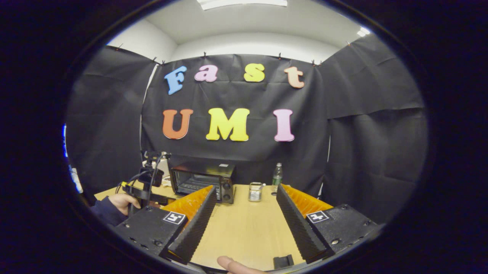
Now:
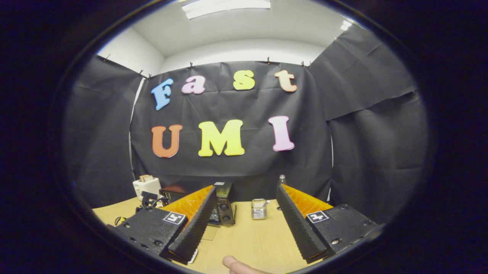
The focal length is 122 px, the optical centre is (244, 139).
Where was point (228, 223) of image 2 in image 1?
[227, 202]
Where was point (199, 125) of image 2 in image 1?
[209, 111]
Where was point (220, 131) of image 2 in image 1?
[228, 118]
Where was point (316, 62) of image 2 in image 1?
[326, 62]
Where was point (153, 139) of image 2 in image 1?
[163, 121]
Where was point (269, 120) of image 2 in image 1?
[274, 112]
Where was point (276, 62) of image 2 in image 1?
[287, 59]
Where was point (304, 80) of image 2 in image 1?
[312, 78]
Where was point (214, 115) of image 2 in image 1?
[223, 103]
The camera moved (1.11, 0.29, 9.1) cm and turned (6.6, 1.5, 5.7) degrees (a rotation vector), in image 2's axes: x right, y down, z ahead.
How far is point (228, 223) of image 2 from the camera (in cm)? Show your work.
In image 1: (227, 202)
Lens distortion: too large to triangulate
Depth by eye ≈ 44.6 cm
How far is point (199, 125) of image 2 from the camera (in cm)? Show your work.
In image 1: (209, 111)
Lens distortion: too large to triangulate
Depth by eye ≈ 95.1 cm
